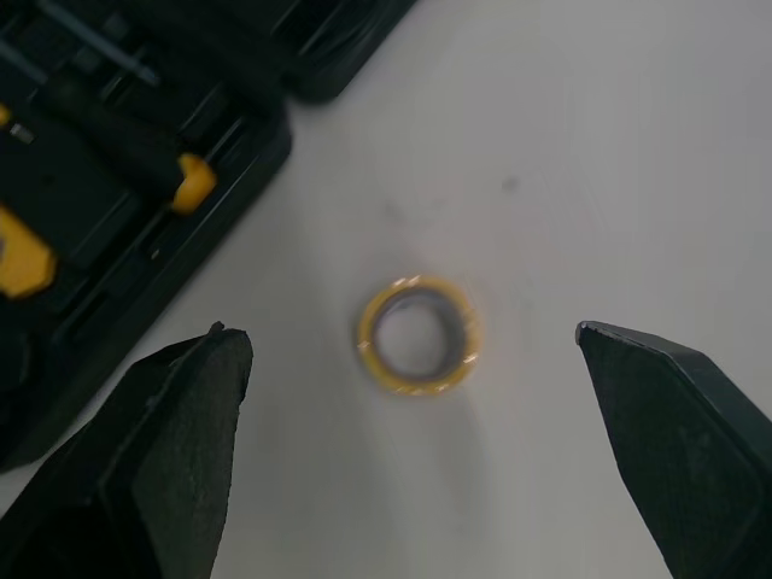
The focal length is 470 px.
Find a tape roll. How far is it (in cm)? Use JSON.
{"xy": [449, 302], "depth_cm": 20.2}
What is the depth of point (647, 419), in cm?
7.5
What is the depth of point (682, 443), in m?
0.066
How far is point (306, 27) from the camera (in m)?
0.219
